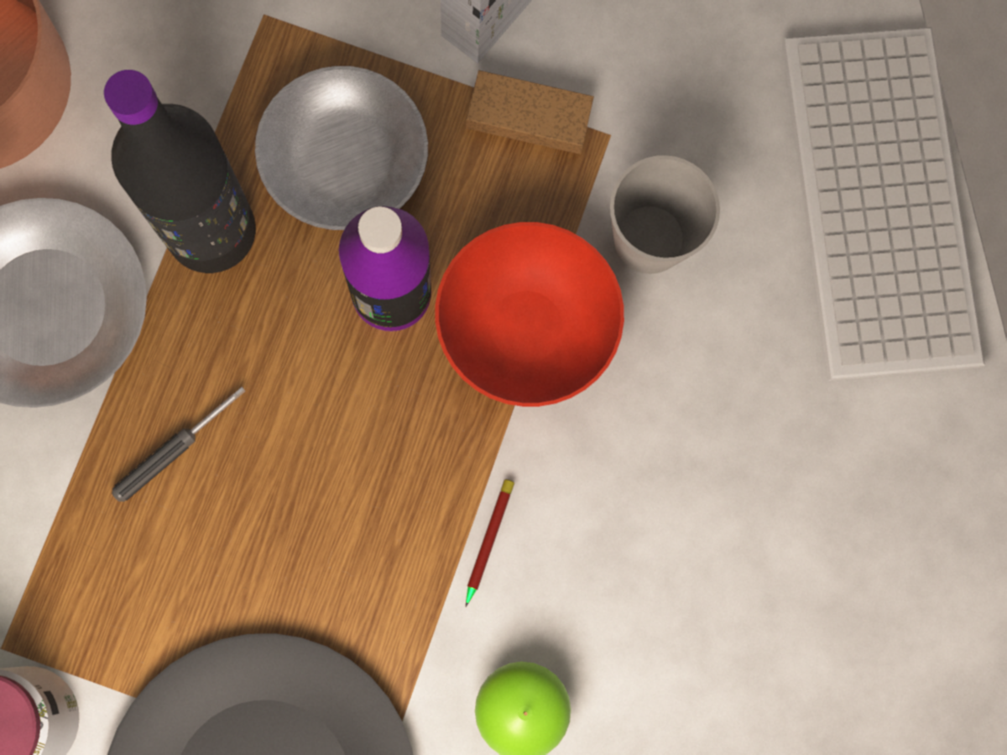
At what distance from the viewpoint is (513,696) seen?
103.9 centimetres

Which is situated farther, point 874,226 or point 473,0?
point 874,226

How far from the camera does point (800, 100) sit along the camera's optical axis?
118.9 cm

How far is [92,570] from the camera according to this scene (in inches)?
43.66

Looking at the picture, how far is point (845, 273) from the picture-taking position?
1.159 metres

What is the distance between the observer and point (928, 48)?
1.202 meters

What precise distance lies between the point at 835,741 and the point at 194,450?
22.26 inches

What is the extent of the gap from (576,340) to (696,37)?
0.293 meters

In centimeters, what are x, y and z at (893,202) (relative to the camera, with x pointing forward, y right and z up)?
(117.2, 32.9, 14.8)

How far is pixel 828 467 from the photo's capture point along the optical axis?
1146 millimetres

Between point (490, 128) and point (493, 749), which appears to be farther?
point (490, 128)

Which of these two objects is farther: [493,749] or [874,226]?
[874,226]

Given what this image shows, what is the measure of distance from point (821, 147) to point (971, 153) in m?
0.927

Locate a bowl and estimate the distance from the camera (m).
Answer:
(340,146), 1.176 m

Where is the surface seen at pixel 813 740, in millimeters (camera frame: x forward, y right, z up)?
(1106, 247, -289)

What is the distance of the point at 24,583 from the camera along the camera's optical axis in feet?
3.628

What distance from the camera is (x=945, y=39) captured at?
203.6 centimetres

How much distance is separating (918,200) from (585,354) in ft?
1.030
